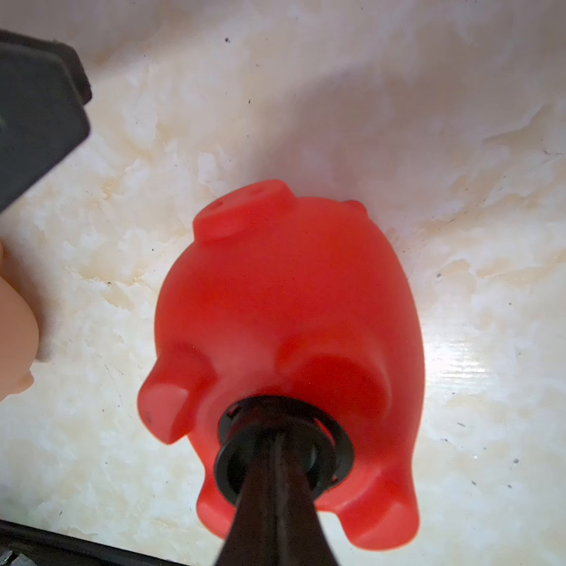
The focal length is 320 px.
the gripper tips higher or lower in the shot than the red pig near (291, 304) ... lower
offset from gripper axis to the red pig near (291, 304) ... right 0.1 inches, up 1.6 inches
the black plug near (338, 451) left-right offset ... right 0.7 inches
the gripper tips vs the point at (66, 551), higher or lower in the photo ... higher
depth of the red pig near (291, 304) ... 3.5 inches
